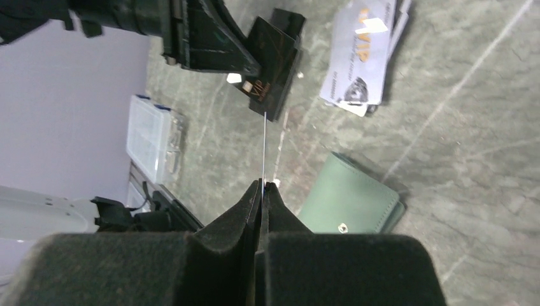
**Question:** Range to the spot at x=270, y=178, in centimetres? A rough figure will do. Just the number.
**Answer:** 34

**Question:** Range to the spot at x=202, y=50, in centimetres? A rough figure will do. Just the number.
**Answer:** 30

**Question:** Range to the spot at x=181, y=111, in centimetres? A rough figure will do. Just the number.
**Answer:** 52

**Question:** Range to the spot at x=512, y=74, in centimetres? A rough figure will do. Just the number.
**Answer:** 17

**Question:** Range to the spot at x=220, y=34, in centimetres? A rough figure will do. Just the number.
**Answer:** 29

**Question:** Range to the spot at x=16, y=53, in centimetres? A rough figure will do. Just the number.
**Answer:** 54

